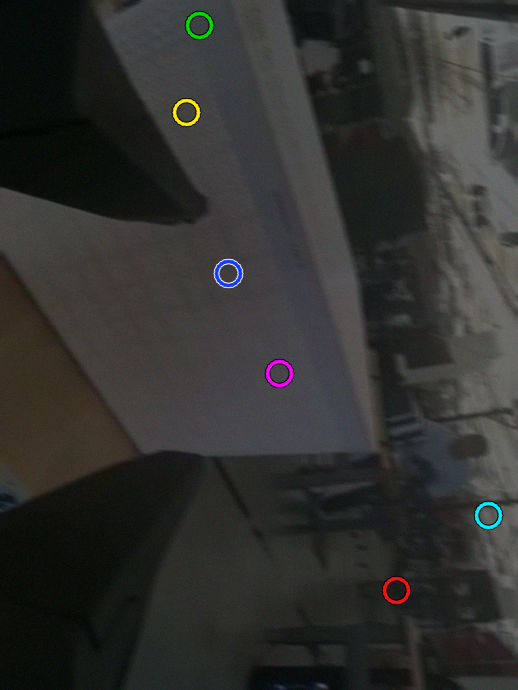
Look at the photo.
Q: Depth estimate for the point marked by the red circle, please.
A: roughly 435.5 centimetres
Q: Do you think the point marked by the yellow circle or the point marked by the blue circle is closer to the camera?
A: the point marked by the yellow circle
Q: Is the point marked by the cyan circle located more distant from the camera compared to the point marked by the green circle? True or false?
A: true
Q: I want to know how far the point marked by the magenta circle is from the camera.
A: roughly 34.5 centimetres
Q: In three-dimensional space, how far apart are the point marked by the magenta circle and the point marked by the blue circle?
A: roughly 8.6 centimetres
